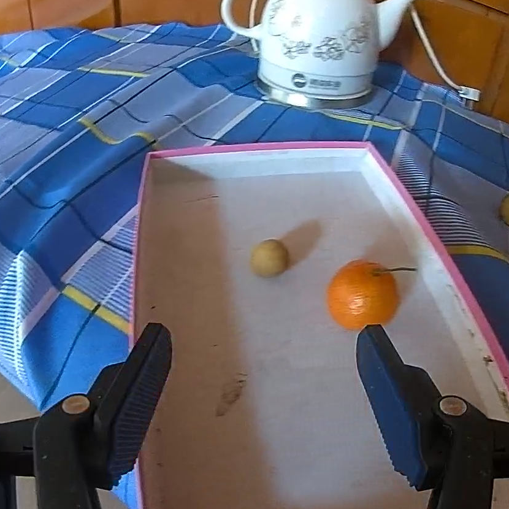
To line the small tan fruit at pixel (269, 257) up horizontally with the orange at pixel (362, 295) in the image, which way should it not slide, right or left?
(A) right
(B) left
B

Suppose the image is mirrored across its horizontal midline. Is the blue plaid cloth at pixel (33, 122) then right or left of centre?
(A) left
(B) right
A

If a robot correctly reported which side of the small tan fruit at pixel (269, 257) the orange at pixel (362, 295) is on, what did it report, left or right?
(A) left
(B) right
B

